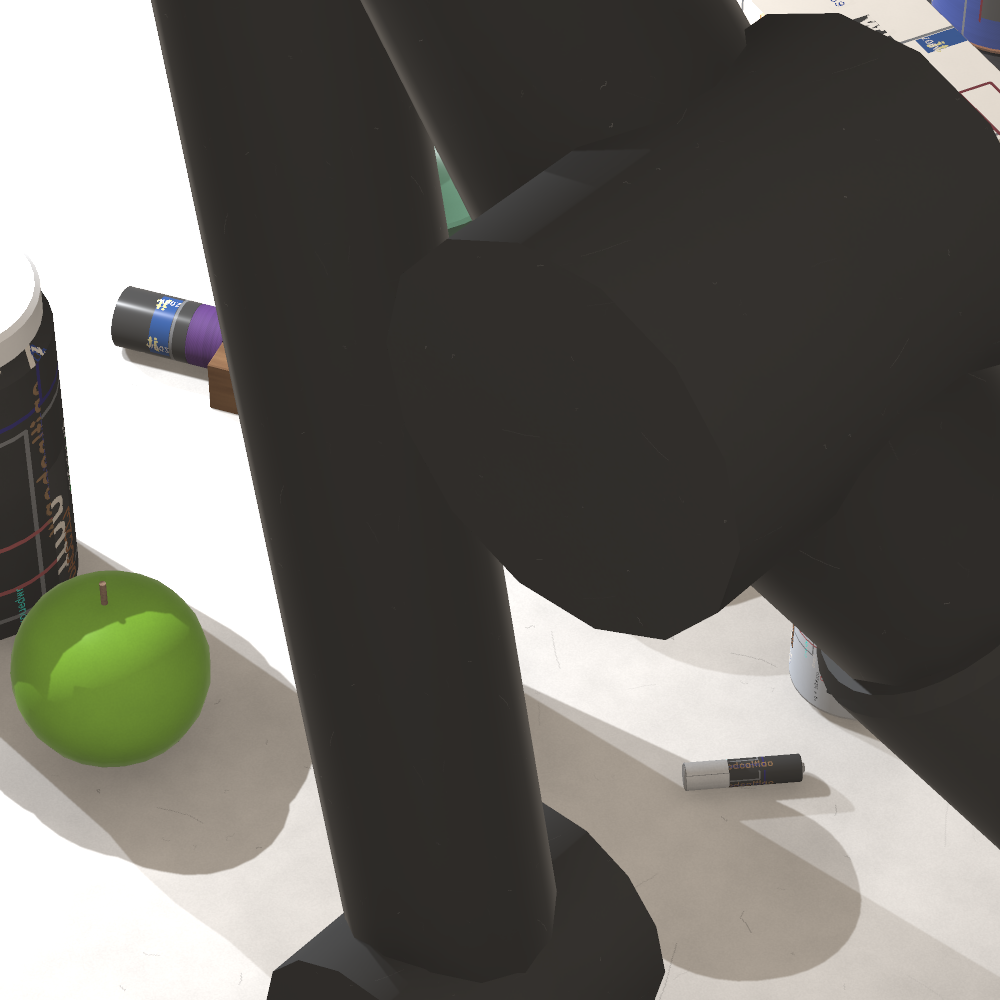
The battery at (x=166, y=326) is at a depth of 60.7 inches.
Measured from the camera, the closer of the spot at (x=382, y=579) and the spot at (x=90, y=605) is the spot at (x=382, y=579).
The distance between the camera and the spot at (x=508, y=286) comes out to 24.7 inches.
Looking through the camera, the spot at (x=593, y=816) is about 54.1 inches away.
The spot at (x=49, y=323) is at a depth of 54.2 inches.
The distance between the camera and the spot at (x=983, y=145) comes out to 25.7 inches.
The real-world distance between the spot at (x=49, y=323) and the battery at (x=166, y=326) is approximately 6.6 inches.
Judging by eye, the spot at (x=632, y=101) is 25.6 inches from the camera.
